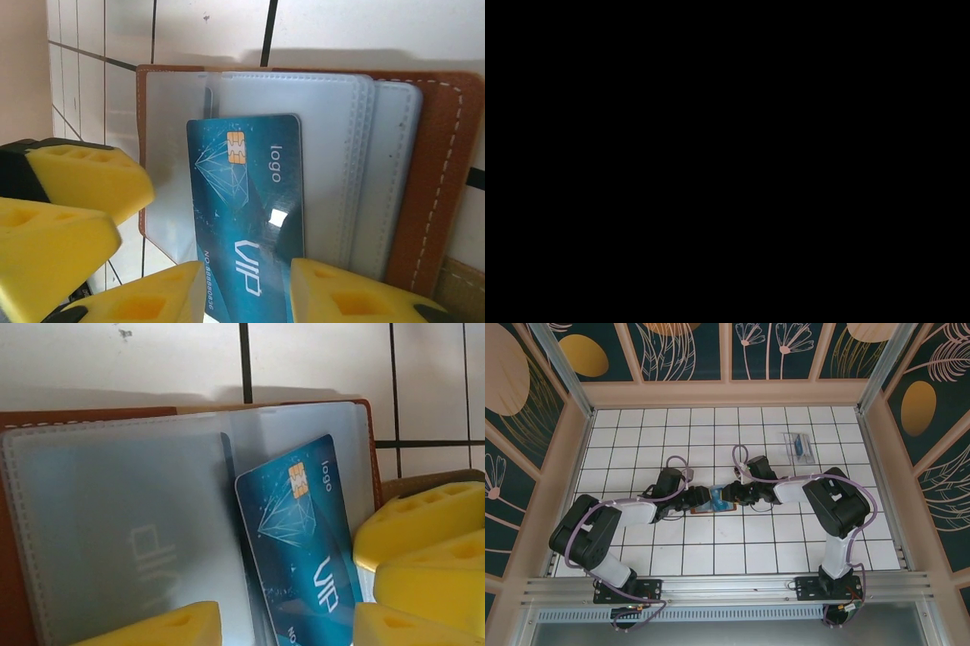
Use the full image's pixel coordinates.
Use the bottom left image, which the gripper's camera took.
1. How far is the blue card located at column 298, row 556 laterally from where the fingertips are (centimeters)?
0.4 right
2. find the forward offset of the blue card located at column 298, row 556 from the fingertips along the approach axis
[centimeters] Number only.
3.5
